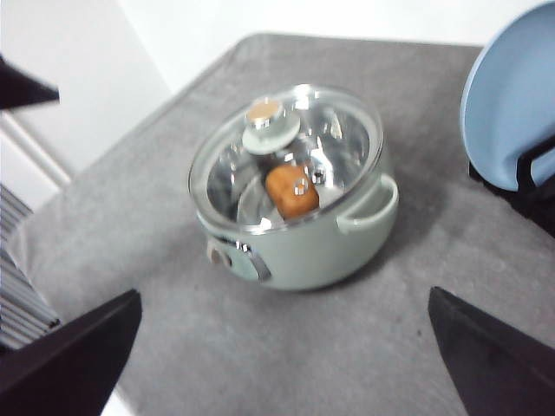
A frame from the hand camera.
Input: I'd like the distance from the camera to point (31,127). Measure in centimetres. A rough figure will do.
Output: 135
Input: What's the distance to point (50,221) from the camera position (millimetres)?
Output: 780
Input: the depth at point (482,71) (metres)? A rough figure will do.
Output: 0.41
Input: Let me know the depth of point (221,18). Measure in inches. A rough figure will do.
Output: 45
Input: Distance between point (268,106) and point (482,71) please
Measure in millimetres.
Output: 225
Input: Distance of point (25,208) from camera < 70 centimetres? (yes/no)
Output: No.
